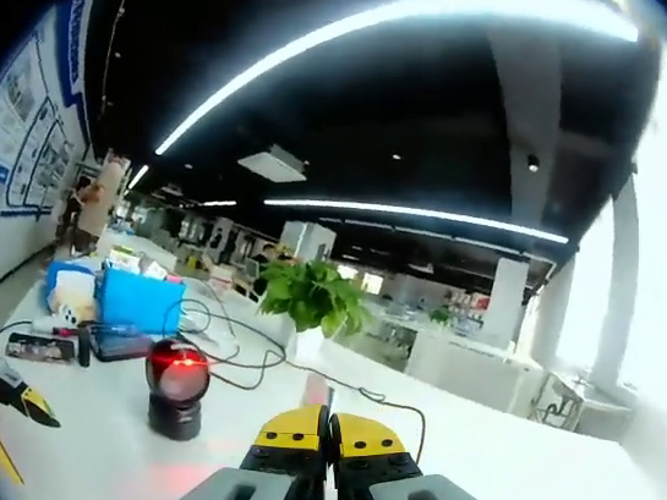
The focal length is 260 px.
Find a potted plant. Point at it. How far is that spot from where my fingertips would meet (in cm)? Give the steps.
Where the fingertips would meet: pixel (363, 389), depth: about 12.8 cm
Potted plant: pixel (307, 291), depth: about 71.4 cm
Ahead = object depth - fingertip depth = 71.4 - 12.8 = 58.6 cm
Right of the fingertips: about -10.6 cm
Down from the fingertips: about -3.5 cm
Straight-line distance = sqrt(ahead^2 + right^2 + down^2) = sqrt(58.6^2 + (-10.6)^2 + (-3.5)^2) = 59.7 cm
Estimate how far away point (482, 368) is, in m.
0.832
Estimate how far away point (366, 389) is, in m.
0.673
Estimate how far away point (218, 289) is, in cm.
119.3
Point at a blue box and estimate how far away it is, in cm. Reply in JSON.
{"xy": [131, 300], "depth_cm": 44.7}
